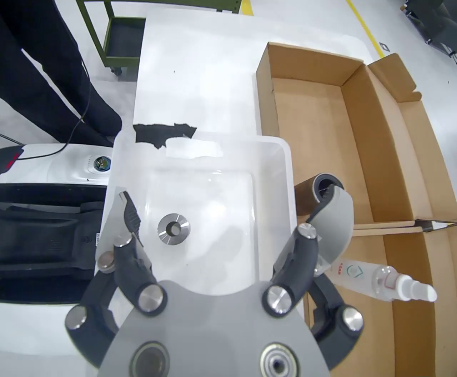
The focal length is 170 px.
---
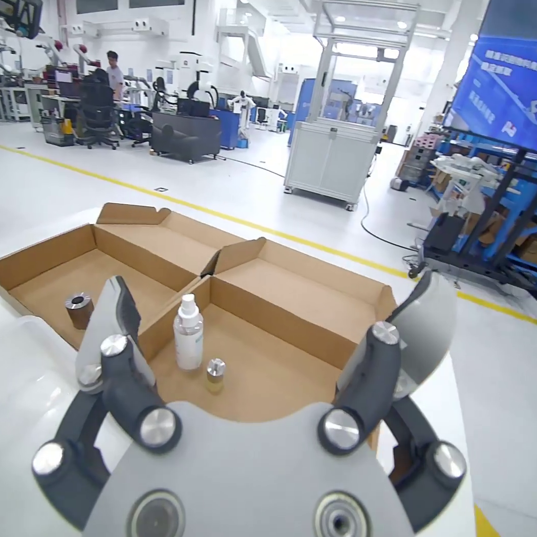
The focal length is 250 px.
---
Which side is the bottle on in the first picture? right
